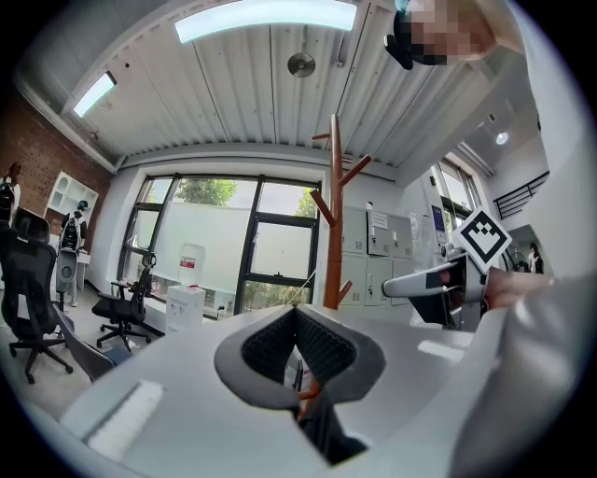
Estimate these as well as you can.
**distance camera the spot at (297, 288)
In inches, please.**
72.2 inches

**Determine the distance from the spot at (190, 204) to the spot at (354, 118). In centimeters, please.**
271.1 centimeters

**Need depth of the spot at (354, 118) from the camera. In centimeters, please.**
134.0 centimeters

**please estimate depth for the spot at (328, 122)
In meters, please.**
1.482 meters

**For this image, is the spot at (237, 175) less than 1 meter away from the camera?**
no

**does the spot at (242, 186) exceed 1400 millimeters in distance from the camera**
yes

